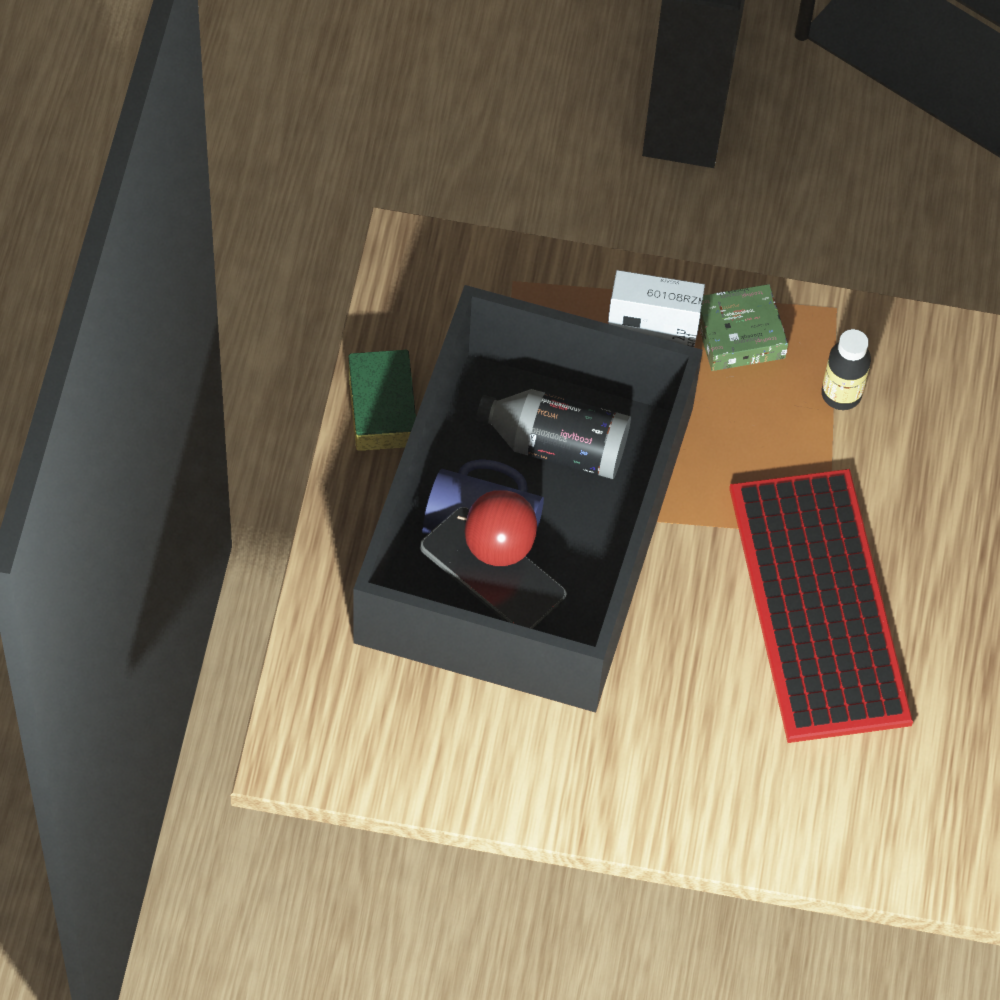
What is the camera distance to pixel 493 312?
363.5cm

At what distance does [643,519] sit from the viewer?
349.6 centimetres

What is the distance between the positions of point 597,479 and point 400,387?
0.230 m

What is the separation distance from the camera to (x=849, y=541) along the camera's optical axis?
142.15 inches

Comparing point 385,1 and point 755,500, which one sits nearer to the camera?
point 755,500

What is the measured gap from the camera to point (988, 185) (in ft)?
16.160

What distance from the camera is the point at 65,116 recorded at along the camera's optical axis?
492.4 centimetres

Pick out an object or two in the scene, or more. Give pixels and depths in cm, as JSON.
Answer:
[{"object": "keyboard", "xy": [820, 606], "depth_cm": 357.4}]

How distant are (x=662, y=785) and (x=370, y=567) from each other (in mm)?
369

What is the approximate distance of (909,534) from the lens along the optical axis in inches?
143.21

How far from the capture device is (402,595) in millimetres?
3443

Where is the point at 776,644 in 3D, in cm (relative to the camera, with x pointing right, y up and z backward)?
(28.5, -14.9, -355.1)

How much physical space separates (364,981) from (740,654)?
3.133 ft

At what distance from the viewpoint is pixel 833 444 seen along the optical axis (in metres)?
3.688

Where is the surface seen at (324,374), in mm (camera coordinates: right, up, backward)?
(-241, 172, -4729)

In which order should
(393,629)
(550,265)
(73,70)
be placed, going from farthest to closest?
(73,70) → (550,265) → (393,629)

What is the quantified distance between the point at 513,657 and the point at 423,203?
1523 millimetres
